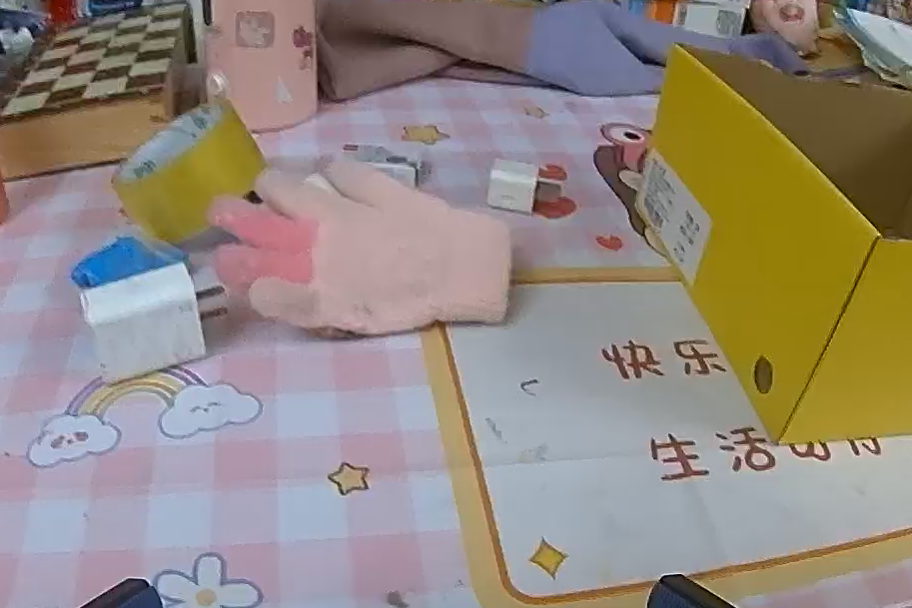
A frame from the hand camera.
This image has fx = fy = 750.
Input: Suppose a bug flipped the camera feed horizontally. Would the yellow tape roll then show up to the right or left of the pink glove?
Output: right
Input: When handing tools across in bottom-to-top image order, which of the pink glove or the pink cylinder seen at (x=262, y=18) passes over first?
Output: the pink glove
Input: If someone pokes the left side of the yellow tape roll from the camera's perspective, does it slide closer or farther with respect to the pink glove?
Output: closer
